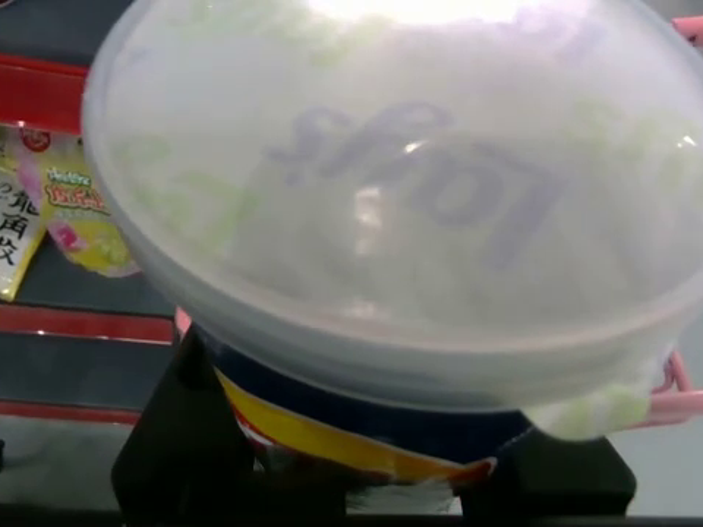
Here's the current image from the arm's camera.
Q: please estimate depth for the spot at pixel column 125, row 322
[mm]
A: 607mm.
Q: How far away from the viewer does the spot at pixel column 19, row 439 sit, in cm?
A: 90.7cm.
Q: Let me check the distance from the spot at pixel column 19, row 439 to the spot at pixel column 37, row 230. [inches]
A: 22.3in.
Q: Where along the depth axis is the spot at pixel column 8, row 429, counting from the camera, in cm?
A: 90.7cm.
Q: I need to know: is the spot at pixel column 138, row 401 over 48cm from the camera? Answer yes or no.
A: Yes.
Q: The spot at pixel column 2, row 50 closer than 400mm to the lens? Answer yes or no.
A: Yes.
